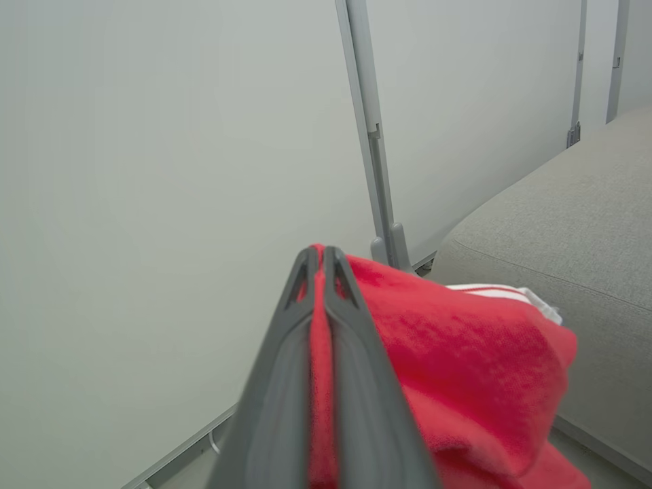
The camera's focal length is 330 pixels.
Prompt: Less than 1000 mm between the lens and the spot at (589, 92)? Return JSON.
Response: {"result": false}

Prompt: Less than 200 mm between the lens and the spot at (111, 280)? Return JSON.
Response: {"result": false}

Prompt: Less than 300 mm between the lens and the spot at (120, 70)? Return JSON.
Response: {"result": false}

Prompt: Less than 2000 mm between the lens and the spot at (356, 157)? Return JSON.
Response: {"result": true}

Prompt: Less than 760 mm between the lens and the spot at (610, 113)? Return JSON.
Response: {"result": false}

